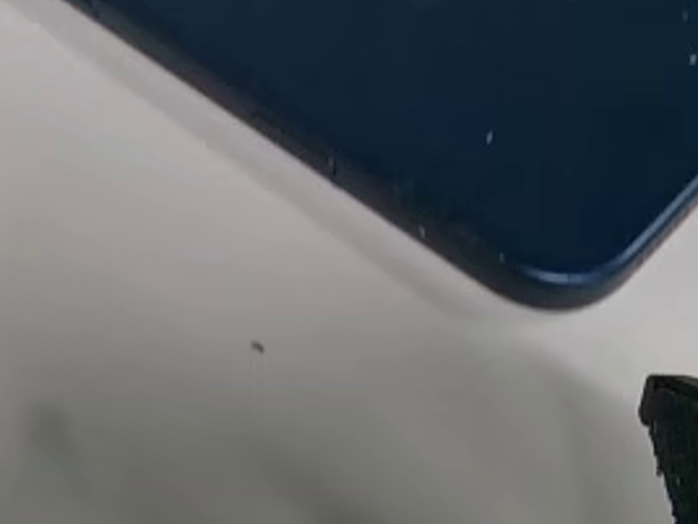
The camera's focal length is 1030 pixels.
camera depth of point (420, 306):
14 centimetres.
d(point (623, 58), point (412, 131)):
3 centimetres.
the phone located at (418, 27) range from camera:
16 centimetres.
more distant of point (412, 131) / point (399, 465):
Point (412, 131).
